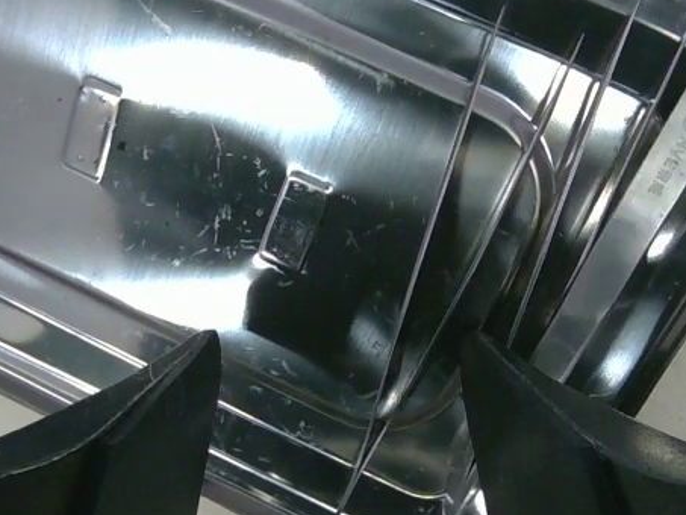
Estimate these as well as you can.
Q: Can you tell how far the point at (470, 234) is from the camera? Report lengths in centimetres. Roughly is fine.
A: That's 14 cm.
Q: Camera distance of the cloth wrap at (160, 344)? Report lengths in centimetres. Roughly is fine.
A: I can't spot any cloth wrap.
Q: Point to the tray.
A: (152, 85)
